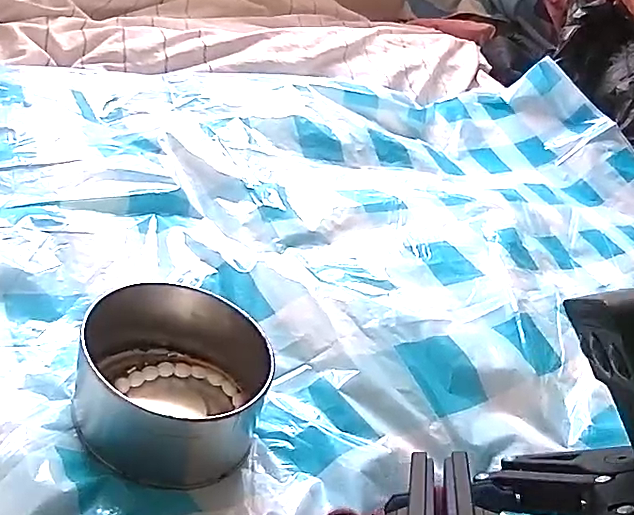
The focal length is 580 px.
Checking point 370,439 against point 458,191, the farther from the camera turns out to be point 458,191.
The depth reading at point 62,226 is 36.9 centimeters.
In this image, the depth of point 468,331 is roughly 41.8 centimeters.
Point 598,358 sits 20.9 centimeters from the camera.
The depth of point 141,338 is 31.3 centimeters.
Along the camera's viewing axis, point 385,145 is 70.6 centimeters out.
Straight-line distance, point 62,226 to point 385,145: 43.7 centimeters.
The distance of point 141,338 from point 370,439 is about 13.9 centimeters.
